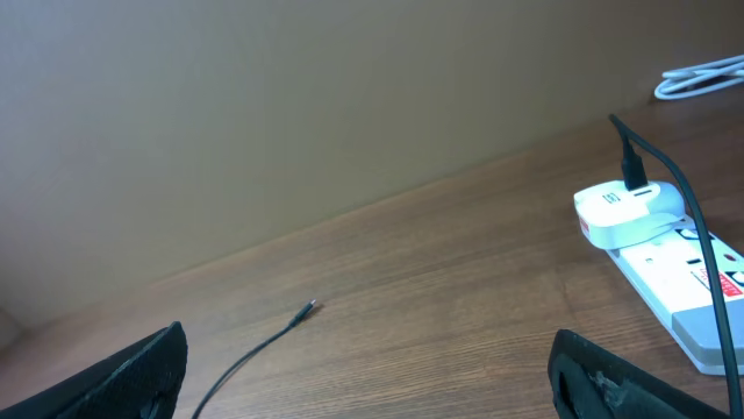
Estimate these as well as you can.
Query: How distant is the white adapter at x=628, y=210 from the gripper fingertips (millimeters)? Return JSON.
Result: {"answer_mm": 278}
